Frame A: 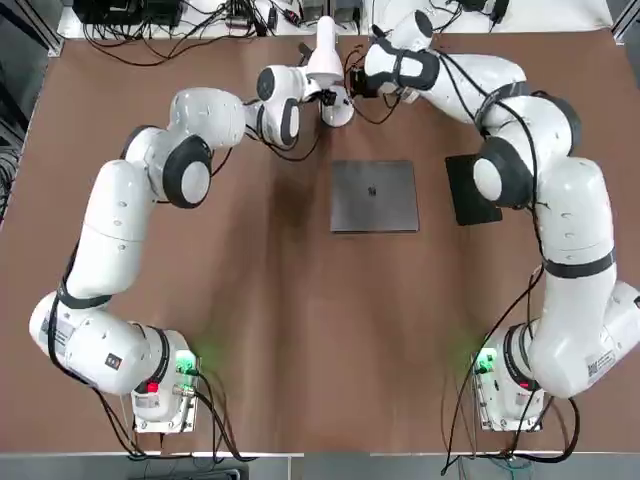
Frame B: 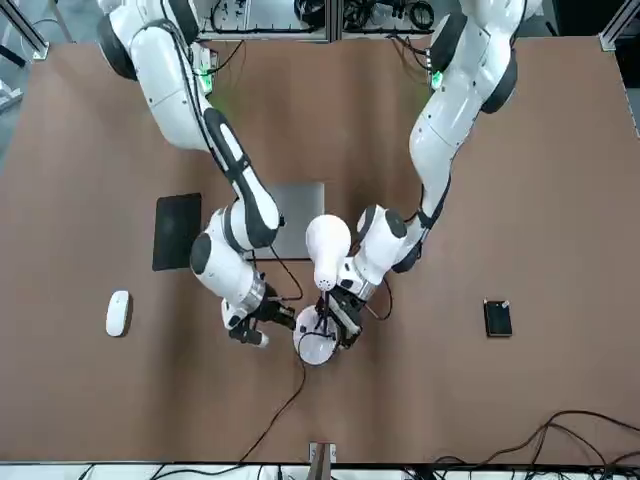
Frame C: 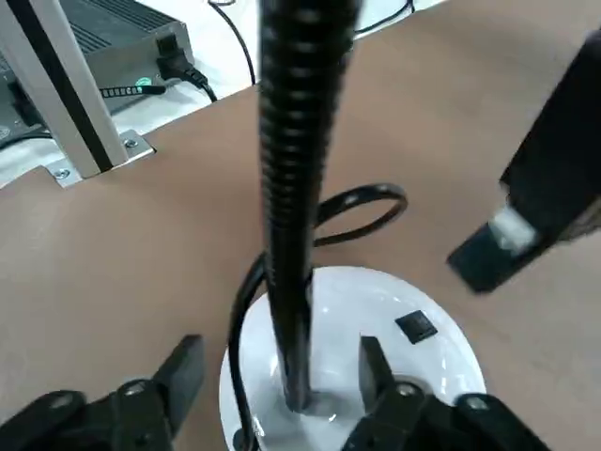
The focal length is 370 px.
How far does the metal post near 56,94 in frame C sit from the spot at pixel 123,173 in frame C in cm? about 7.7 cm
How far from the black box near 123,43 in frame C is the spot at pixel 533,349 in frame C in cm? about 44.0 cm
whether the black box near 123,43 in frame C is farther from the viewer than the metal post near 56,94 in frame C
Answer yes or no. yes
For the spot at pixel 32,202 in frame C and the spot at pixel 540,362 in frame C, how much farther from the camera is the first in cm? about 7.6 cm
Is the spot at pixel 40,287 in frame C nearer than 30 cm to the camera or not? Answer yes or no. yes
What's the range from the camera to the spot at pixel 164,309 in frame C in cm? about 23.2 cm
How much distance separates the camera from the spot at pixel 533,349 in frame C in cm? about 21.8 cm
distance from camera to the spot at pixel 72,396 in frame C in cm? about 10.0 cm
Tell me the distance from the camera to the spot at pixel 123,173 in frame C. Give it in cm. about 31.1 cm
